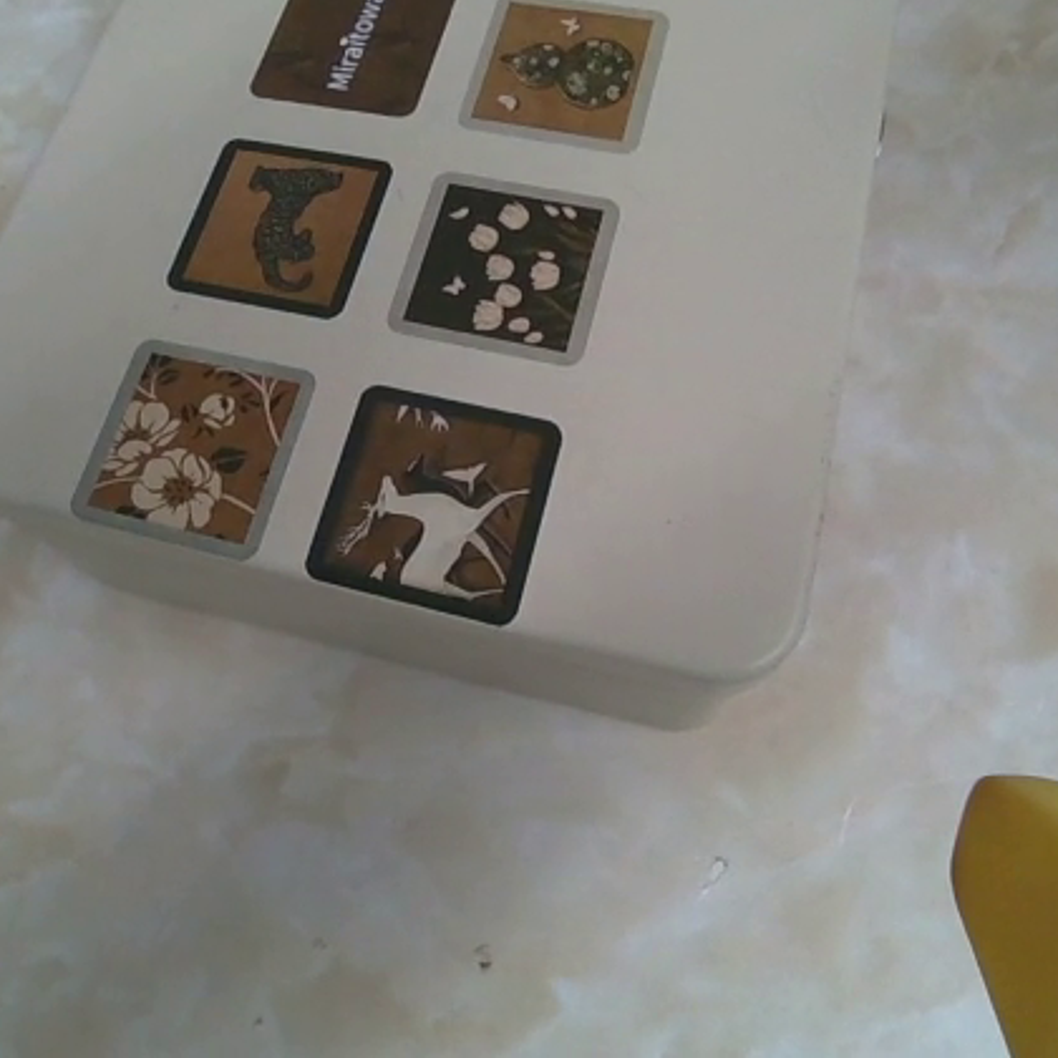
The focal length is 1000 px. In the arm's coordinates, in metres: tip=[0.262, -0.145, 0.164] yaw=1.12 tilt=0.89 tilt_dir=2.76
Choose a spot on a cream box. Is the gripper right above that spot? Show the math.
Cream box: at (673, 353)
Going straight down, the gripper lands at: (519, 881)
Gap right in the picture ≈ 0.034 m
Gap up in the picture ≈ 0.089 m
Picture right, in the arm's axes = (cos(yaw), sin(yaw)) = (cos(1.12), sin(1.12)) = (0.436, 0.900)
Picture up, in the arm's axes = (-sin(yaw), cos(yaw)) = (-0.900, 0.436)
Move = gap right × picture right + gap up × picture up = 0.034 × (0.436, 0.900) + 0.089 × (-0.900, 0.436) = (-0.065, 0.069) m
Target = tip + move = (0.262, -0.145) + (-0.065, 0.069) = (0.197, -0.076) m
Distance to move = √((-0.065)² + 0.069²) = 0.095 m
Lined up (within 0.02 m)? 0.095 ≥ 0.02, so no
